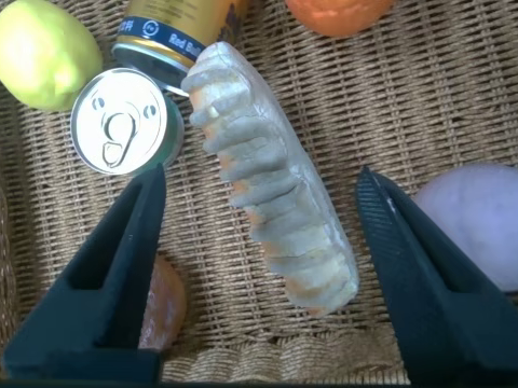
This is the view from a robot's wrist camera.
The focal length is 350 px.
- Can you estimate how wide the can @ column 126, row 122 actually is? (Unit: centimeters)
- 7.0 cm
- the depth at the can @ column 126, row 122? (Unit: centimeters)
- 21.4 cm
